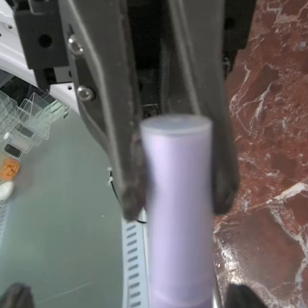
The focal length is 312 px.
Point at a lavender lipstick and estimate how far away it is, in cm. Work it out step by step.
Pixel: (178, 247)
Edge pixels: (148, 254), (213, 253)
Apparent size = sqrt((213 - 148)**2 + (254 - 253)**2) = 65 px
True size ~ 1.5 cm
Depth = focal length * true size / apparent size = 312 * 1.5 / 65 = 7.2 cm
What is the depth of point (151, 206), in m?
0.074
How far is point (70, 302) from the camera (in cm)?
47.2
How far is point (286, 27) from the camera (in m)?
0.485
